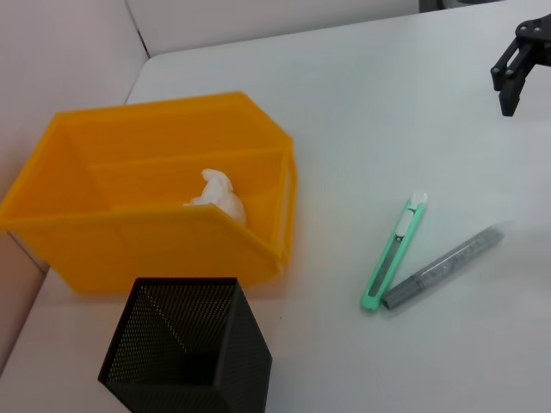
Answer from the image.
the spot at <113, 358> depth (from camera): 12 inches
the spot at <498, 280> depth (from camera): 16 inches
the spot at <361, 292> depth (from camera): 17 inches
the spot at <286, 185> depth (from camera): 18 inches
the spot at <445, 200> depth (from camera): 19 inches
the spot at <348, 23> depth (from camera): 29 inches
